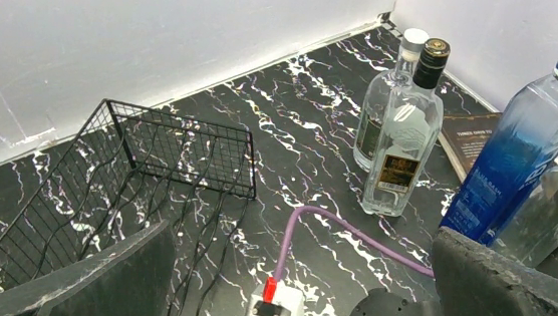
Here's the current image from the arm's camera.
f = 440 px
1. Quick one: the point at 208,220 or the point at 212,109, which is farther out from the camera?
point at 212,109
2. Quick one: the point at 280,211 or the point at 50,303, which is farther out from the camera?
point at 280,211
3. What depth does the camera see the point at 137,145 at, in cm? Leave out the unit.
72.1
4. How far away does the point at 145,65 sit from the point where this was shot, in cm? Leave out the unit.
75.1
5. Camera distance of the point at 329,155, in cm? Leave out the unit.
71.6
